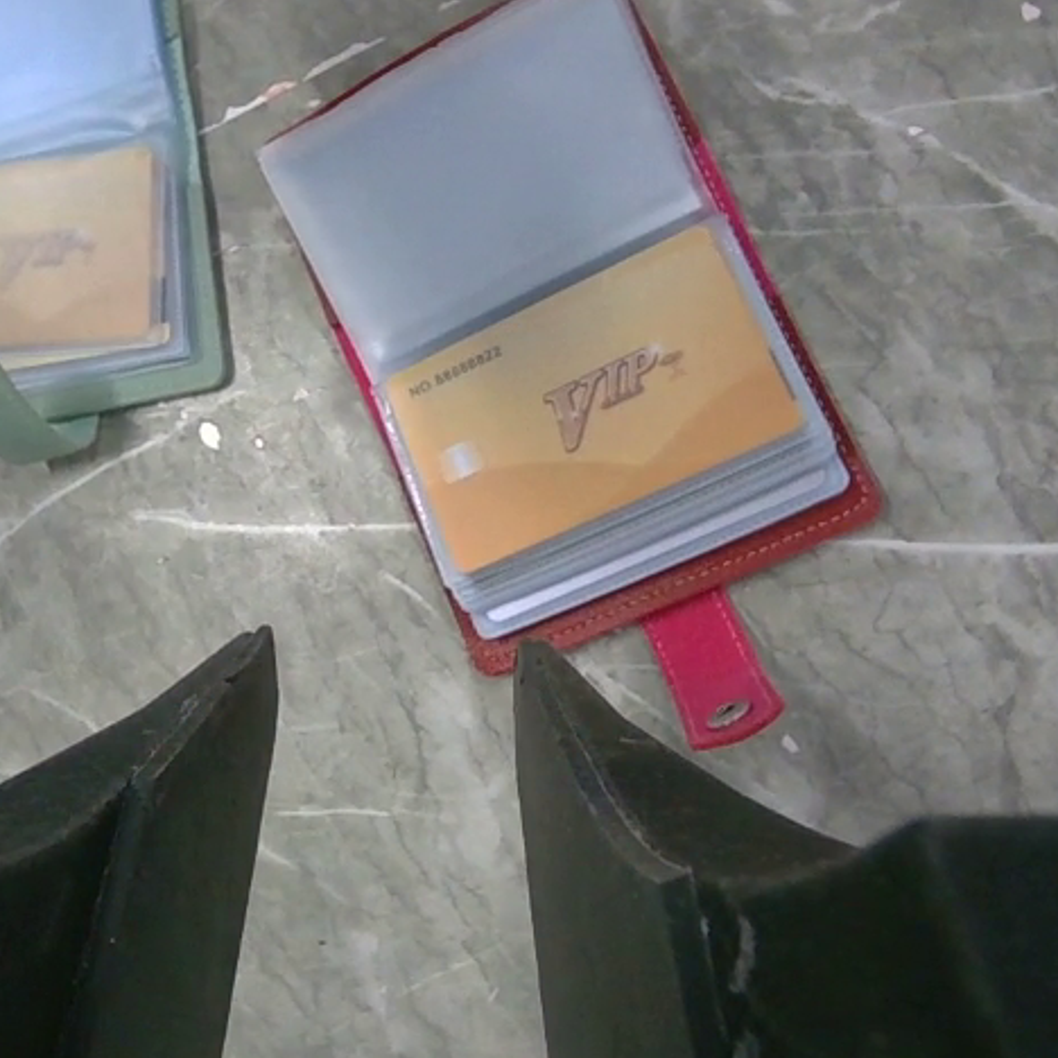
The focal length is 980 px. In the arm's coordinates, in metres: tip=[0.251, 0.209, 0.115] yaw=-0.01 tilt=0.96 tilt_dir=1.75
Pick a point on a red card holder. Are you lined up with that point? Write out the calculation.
Red card holder: at (672, 602)
Where the gripper would land, going straight down: (517, 634)
Offset right in the image ≈ 0.039 m
Offset up in the image ≈ 0.008 m
Image right, in the arm's axes = (cos(yaw), sin(yaw)) = (cos(-0.01), sin(-0.01)) = (1.000, -0.010)
Image up, in the arm's axes = (-sin(yaw), cos(yaw)) = (0.010, 1.000)
Move = offset right × image right + offset up × image up = 0.039 × (1.000, -0.010) + 0.008 × (0.010, 1.000) = (0.039, 0.008) m
Target = tip + move = (0.251, 0.209) + (0.039, 0.008) = (0.290, 0.217) m
Distance to move = √(0.039² + 0.008²) = 0.040 m
Lined up (within 0.02 m)? 0.040 ≥ 0.02, so no
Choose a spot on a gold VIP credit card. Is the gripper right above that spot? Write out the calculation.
Gold VIP credit card: at (618, 387)
Where the gripper would land, going straight down: (517, 634)
Offset right in the image ≈ 0.027 m
Offset up in the image ≈ 0.058 m
Image right, in the arm's axes = (cos(yaw), sin(yaw)) = (cos(-0.01), sin(-0.01)) = (1.000, -0.010)
Image up, in the arm's axes = (-sin(yaw), cos(yaw)) = (0.010, 1.000)
Move = offset right × image right + offset up × image up = 0.027 × (1.000, -0.010) + 0.058 × (0.010, 1.000) = (0.028, 0.058) m
Target = tip + move = (0.251, 0.209) + (0.028, 0.058) = (0.279, 0.267) m
Distance to move = √(0.028² + 0.058²) = 0.064 m
Lined up (within 0.02 m)? 0.064 ≥ 0.02, so no
